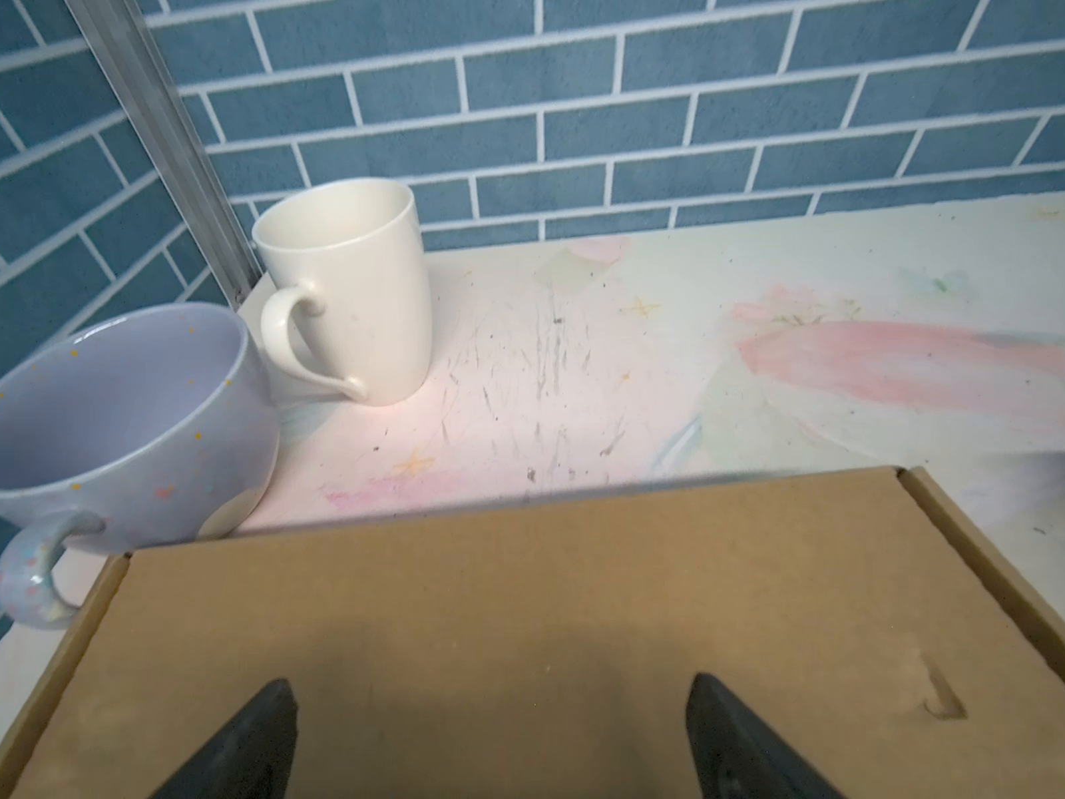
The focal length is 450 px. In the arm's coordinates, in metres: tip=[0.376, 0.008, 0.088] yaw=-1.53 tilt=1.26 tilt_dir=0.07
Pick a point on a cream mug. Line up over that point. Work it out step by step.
Cream mug: pixel (349, 290)
Going straight down, the gripper lands at: (492, 735)
Error right in the picture ≈ -0.063 m
Error up in the picture ≈ 0.170 m
Picture right, in the arm's axes = (cos(yaw), sin(yaw)) = (cos(-1.53), sin(-1.53)) = (0.041, -0.999)
Picture up, in the arm's axes = (-sin(yaw), cos(yaw)) = (0.999, 0.041)
Move = error right × picture right + error up × picture up = -0.063 × (0.041, -0.999) + 0.170 × (0.999, 0.041) = (0.167, 0.070) m
New position = tip + move = (0.376, 0.008) + (0.167, 0.070) = (0.543, 0.078) m
Distance to move = √(0.167² + 0.070²) = 0.181 m
Lined up before moving (within 0.02 m)? 0.181 ≥ 0.02, so no
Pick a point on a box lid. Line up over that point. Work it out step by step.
Box lid: pixel (556, 588)
Going straight down, the gripper lands at: (492, 735)
Error right in the picture ≈ 0.020 m
Error up in the picture ≈ 0.036 m
Picture right, in the arm's axes = (cos(yaw), sin(yaw)) = (cos(-1.53), sin(-1.53)) = (0.041, -0.999)
Picture up, in the arm's axes = (-sin(yaw), cos(yaw)) = (0.999, 0.041)
Move = error right × picture right + error up × picture up = 0.020 × (0.041, -0.999) + 0.036 × (0.999, 0.041) = (0.037, -0.019) m
New position = tip + move = (0.376, 0.008) + (0.037, -0.019) = (0.413, -0.011) m
Distance to move = √(0.037² + (-0.019)²) = 0.042 m
Lined up before moving (within 0.02 m)? 0.042 ≥ 0.02, so no
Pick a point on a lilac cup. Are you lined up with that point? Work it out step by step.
Lilac cup: pixel (106, 428)
Going straight down, the gripper lands at: (492, 735)
Error right in the picture ≈ -0.202 m
Error up in the picture ≈ 0.143 m
Picture right, in the arm's axes = (cos(yaw), sin(yaw)) = (cos(-1.53), sin(-1.53)) = (0.041, -0.999)
Picture up, in the arm's axes = (-sin(yaw), cos(yaw)) = (0.999, 0.041)
Move = error right × picture right + error up × picture up = -0.202 × (0.041, -0.999) + 0.143 × (0.999, 0.041) = (0.135, 0.208) m
New position = tip + move = (0.376, 0.008) + (0.135, 0.208) = (0.511, 0.216) m
Distance to move = √(0.135² + 0.208²) = 0.248 m
Lined up (within 0.02 m)? 0.248 ≥ 0.02, so no
